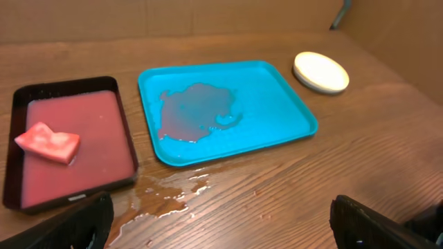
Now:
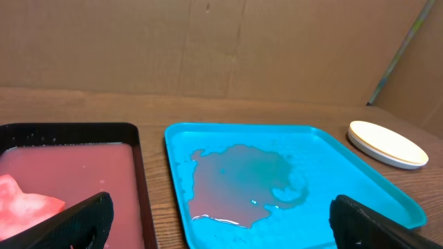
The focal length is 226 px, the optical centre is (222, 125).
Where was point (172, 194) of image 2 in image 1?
[146, 125]
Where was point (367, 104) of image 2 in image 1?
[331, 27]
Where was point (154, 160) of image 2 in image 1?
[132, 102]
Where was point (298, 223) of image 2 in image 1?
[229, 138]
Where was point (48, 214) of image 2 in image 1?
[72, 142]
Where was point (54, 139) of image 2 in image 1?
[58, 93]
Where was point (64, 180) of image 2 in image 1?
[74, 121]
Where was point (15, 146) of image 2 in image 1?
[33, 100]
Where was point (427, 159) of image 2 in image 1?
[347, 84]
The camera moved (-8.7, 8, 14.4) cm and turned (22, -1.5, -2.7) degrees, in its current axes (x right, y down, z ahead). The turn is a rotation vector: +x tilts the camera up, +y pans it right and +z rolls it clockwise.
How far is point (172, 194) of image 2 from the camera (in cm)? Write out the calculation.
Match in image 1: (146, 125)
Lens distortion: small
Without the rotation = (146, 125) rotated by (-22, 1.5, 2.7) degrees = (145, 212)
Disparity in x = 145 - 172 = -27 px
Pixels from centre = 145 - 222 = -77 px
Depth = (focal length × move right - pixels from centre × move ahead) / disparity = (226 × (-8.7) - (-77) × 14.4) / (-27) = (-1966.2 - (-1108.8)) / (-27) = -857.4 / (-27) = 31.8 cm
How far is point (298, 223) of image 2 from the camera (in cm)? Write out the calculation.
Match in image 1: (229, 138)
Lens distortion: small
Without the rotation = (229, 138) rotated by (-22, 1.5, 2.7) degrees = (233, 232)
Disparity in x = 233 - 298 = -65 px
Pixels from centre = 233 - 222 = 11 px
Depth = (focal length × move right - pixels from centre × move ahead) / disparity = (226 × (-8.7) - 11 × 14.4) / (-65) = (-1966.2 - 158.4) / (-65) = -2124.6 / (-65) = 32.7 cm
